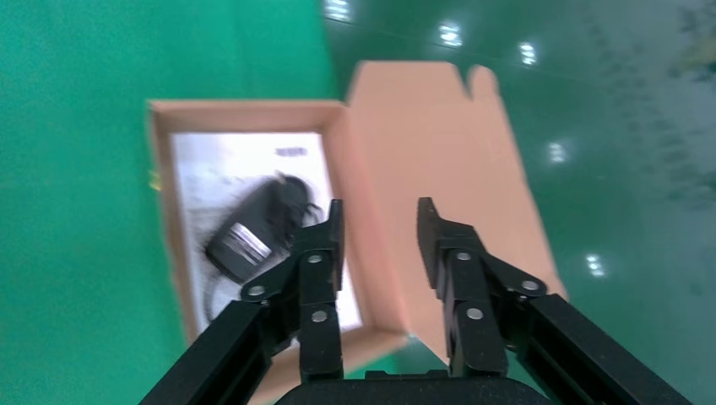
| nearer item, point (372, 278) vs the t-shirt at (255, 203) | Not visible. |
| box visible | Y. |
